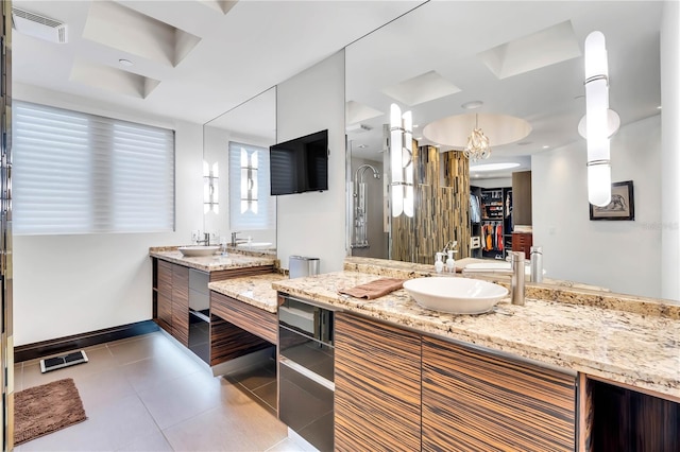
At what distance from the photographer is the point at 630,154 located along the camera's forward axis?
1.20 metres

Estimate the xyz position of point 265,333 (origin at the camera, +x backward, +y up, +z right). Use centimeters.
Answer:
(-197, -70, -48)

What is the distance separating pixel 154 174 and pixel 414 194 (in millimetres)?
3262

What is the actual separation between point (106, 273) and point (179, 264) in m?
1.02

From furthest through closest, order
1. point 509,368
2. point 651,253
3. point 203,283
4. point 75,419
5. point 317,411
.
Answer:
1. point 203,283
2. point 75,419
3. point 317,411
4. point 651,253
5. point 509,368

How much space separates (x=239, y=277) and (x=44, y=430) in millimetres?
1499

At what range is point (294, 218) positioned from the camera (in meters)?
2.76

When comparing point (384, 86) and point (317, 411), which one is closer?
point (317, 411)

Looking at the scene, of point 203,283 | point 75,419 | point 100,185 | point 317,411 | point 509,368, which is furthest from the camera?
point 100,185

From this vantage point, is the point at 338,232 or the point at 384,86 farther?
the point at 338,232

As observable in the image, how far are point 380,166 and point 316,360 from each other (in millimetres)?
1322

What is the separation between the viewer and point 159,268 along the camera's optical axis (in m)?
3.50

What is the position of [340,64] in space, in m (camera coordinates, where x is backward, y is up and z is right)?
(-2.29, 1.22, 0.00)

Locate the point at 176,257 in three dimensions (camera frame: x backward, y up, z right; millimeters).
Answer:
(-3188, -328, -1707)

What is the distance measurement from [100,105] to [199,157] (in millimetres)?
1100

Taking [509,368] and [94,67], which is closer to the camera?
[509,368]

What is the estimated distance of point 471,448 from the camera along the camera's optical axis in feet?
3.32

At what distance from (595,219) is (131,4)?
273cm

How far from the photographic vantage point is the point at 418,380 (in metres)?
1.15

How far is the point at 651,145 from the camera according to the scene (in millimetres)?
1147

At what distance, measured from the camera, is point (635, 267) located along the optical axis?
119 cm

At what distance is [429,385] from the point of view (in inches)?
43.9

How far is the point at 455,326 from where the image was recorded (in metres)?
1.05
